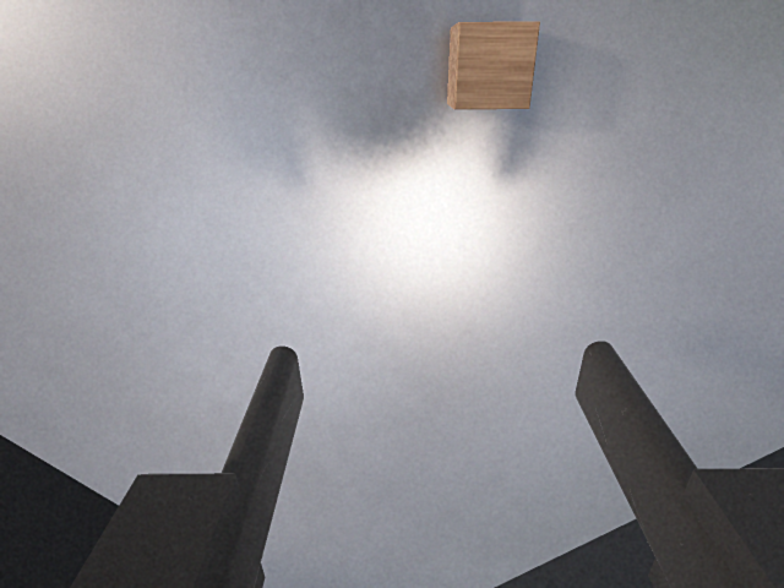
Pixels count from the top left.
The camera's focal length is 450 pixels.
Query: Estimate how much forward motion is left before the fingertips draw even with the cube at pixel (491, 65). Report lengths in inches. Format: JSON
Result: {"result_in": 3.6}
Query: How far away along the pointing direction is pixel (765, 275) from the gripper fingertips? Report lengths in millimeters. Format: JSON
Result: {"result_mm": 116}
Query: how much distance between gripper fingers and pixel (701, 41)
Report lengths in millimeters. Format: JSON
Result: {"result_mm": 188}
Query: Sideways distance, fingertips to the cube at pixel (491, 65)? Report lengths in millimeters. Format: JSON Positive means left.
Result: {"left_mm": -24}
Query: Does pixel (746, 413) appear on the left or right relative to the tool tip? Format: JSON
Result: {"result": "right"}
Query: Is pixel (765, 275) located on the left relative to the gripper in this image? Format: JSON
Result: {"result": false}
